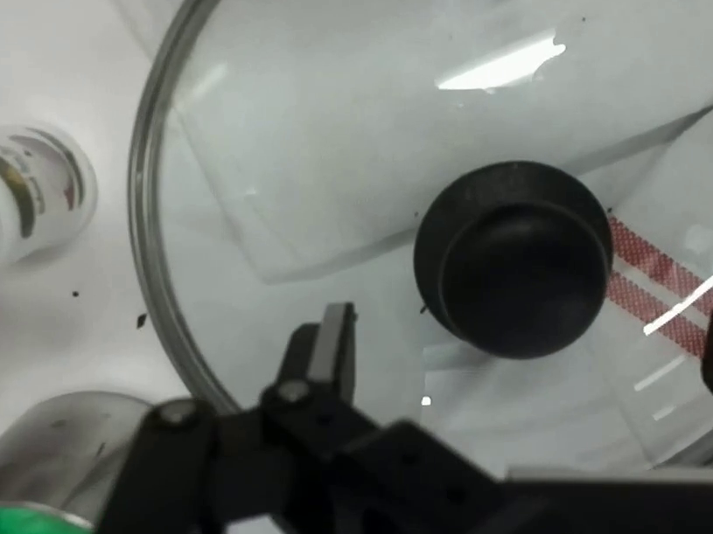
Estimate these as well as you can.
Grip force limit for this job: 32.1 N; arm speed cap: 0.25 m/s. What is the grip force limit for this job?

The grip force limit is 32.1 N.

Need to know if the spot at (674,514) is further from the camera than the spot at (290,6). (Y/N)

N

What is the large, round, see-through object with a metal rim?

It is a glass pot lid.

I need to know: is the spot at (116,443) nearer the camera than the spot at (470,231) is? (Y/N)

N

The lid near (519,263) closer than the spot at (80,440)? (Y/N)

Y

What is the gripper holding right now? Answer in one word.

Nothing

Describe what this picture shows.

A clear glass lid with a black knob lies over a white surface and a cloth with red stripes, with a small white container and a shiny metallic object to the left and a black gripper at the bottom.

